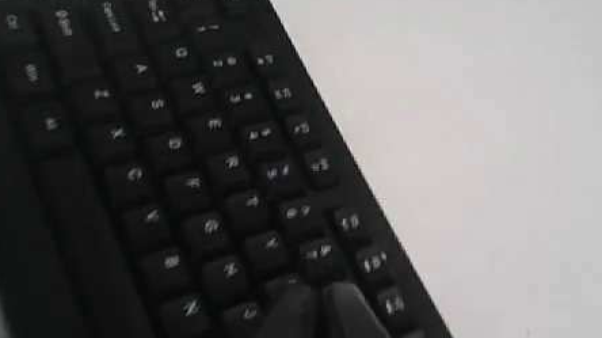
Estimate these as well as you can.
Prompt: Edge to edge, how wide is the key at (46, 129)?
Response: 1.5 cm.

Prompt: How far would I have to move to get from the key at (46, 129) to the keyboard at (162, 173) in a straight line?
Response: 4.3 cm.

